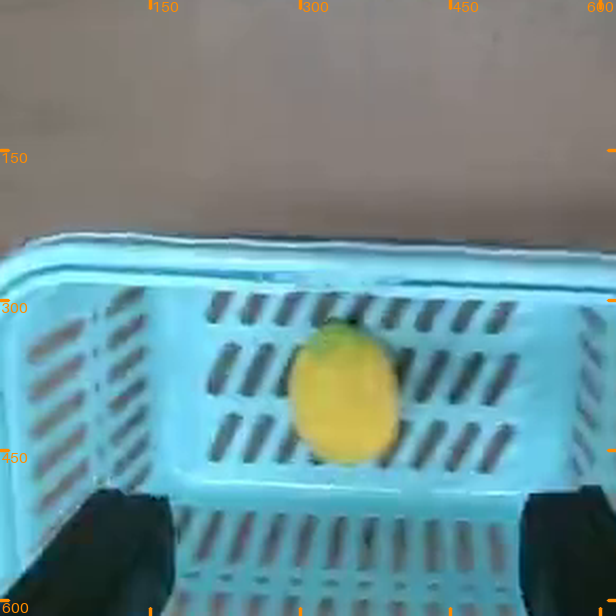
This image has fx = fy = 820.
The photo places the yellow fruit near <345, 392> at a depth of 464 mm.
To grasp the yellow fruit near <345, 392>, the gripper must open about 64 mm.
